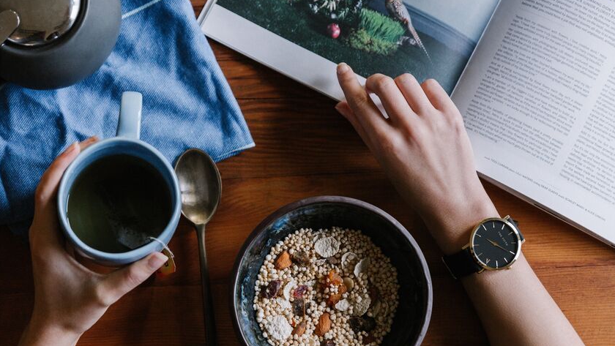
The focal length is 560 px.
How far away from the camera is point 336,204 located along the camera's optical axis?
0.63 m

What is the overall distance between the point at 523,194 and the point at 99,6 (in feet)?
1.83

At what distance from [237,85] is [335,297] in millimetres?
304

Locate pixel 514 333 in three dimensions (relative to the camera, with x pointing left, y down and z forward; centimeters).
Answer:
(-25, 19, 67)

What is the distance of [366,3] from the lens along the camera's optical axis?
2.44 ft

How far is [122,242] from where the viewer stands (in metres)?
0.62

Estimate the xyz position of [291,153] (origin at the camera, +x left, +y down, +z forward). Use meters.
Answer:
(0.02, -0.03, 0.74)

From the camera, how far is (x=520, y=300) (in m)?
0.68

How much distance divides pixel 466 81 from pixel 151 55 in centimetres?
41

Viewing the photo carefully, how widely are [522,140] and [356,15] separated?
0.89 ft

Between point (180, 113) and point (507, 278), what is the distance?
45 centimetres

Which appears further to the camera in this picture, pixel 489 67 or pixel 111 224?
pixel 489 67

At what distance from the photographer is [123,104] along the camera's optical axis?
23.9 inches

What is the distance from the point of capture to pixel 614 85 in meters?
0.73

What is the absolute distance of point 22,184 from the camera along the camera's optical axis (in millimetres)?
668

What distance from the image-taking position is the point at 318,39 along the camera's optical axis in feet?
2.43

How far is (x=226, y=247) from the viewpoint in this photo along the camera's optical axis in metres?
0.72

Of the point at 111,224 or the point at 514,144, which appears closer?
the point at 111,224

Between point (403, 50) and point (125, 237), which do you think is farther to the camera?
point (403, 50)

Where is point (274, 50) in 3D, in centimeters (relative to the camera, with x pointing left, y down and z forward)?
(4, -16, 74)

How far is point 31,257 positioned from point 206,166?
0.76 ft
